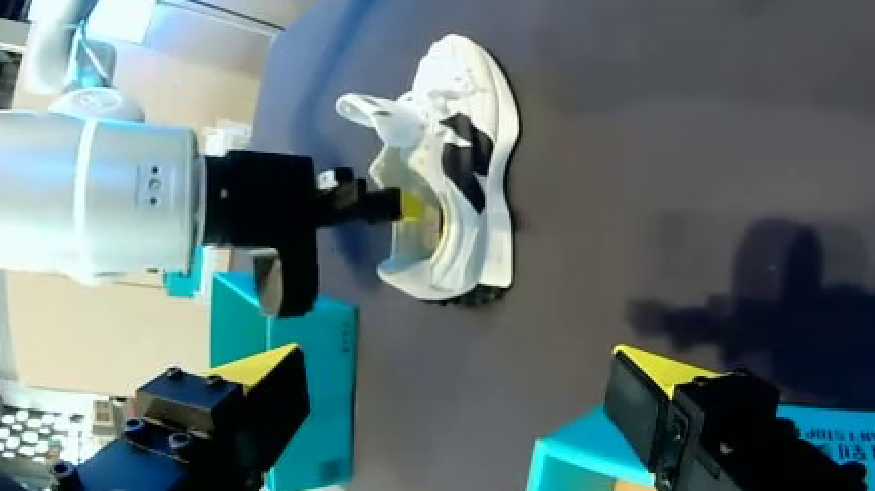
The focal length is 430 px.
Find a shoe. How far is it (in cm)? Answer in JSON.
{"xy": [451, 131], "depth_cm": 40.3}
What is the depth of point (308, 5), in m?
2.311
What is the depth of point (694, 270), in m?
0.290
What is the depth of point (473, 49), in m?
0.437
